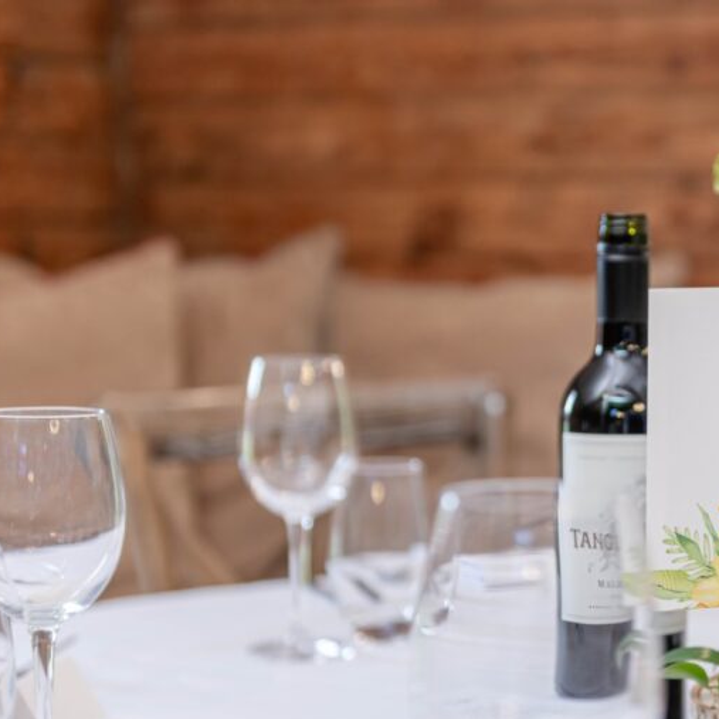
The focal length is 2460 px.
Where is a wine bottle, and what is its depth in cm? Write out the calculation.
Pixel: (604, 480)
Opposite edges: (596, 692), (619, 219)
Span in the image = sqrt((619 - 596)^2 + (692 - 219)^2) = 474 px
True span ≈ 26.1 cm
Depth = focal length * true span / span in the image = 2460 * 26.1 / 474 = 135.5 cm
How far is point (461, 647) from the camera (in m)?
1.065
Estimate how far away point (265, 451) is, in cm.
185.2
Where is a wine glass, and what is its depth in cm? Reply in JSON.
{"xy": [43, 566], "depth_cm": 131.3}
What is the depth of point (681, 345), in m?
1.288
